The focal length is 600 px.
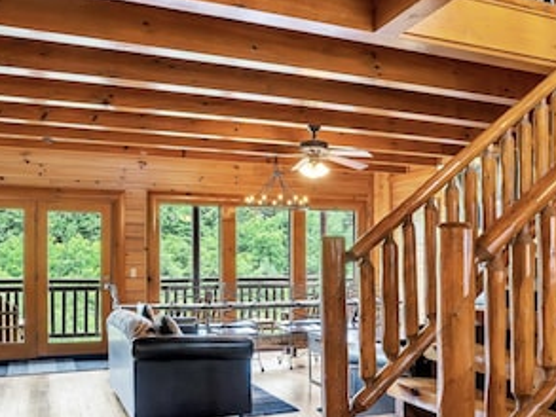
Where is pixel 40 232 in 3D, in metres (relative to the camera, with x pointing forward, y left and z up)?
(7.36, 2.88, -0.31)

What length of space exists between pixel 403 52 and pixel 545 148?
1.42 m

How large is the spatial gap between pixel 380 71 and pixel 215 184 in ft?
14.1

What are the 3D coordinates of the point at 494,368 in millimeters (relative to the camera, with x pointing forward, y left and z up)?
(2093, -787, -584)

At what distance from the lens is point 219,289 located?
7.95 metres

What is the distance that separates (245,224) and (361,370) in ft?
18.1

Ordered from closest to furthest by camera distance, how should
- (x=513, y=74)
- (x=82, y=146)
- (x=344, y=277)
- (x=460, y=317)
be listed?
(x=460, y=317) → (x=344, y=277) → (x=513, y=74) → (x=82, y=146)

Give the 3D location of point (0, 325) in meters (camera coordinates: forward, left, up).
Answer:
(7.15, 3.33, -1.42)

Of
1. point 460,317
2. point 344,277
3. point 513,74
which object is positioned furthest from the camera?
point 513,74

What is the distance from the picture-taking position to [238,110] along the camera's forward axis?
5233mm

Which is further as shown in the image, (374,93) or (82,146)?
(82,146)

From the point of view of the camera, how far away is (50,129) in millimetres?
6172

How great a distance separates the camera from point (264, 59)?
3699 mm

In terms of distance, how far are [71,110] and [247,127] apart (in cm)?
167

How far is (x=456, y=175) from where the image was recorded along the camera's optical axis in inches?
116

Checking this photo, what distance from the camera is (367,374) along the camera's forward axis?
289 centimetres

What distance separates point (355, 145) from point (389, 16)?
3634 millimetres

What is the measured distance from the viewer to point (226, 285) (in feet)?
26.0

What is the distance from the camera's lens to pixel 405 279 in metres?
2.85

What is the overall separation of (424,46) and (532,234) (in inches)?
63.9

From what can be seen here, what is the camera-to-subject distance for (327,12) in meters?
3.19

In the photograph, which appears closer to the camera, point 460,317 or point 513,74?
point 460,317
